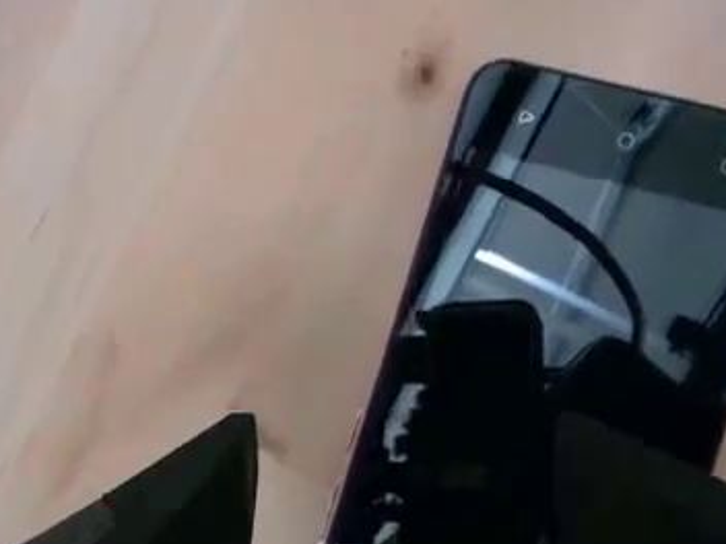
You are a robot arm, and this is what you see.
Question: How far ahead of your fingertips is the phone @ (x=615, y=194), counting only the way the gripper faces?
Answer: 4.7 cm

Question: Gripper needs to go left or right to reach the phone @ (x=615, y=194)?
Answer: right

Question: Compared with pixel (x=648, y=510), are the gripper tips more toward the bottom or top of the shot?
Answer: top

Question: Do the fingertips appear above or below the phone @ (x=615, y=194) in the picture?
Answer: below

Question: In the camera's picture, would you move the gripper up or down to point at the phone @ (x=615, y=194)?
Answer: up

